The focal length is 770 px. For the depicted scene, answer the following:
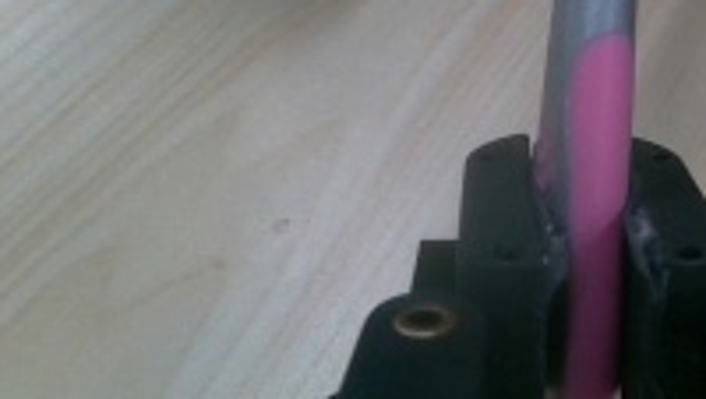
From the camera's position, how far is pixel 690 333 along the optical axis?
6.6 centimetres

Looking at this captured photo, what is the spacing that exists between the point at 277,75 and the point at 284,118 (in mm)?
12

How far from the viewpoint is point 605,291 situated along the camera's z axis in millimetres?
76

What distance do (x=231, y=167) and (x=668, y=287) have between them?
130mm

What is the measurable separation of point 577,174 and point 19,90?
0.516 ft

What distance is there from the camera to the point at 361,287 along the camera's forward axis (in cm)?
16.7

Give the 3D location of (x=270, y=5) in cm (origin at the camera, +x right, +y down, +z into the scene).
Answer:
(-2.0, -5.0, 20.1)

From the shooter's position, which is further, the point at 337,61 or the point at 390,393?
the point at 337,61

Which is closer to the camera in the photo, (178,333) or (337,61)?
(178,333)

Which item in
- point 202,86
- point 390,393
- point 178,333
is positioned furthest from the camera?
point 202,86

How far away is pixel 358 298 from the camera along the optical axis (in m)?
0.166

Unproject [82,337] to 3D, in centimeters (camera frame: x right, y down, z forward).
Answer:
(-5.3, 2.7, 16.7)

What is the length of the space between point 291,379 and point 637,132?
98 mm

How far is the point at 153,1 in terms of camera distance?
20.4cm

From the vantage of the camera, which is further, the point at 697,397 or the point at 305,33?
the point at 305,33

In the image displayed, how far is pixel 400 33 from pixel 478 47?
0.020 meters

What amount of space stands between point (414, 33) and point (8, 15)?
0.327 feet

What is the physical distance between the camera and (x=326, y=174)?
0.179m

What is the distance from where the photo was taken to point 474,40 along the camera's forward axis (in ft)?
0.633

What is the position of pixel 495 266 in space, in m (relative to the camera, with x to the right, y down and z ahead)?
(0.013, 0.006, 0.069)

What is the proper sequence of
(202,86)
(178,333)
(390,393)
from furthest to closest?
(202,86) → (178,333) → (390,393)

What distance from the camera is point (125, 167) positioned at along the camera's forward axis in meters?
0.183

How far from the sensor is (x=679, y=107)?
18.1 centimetres
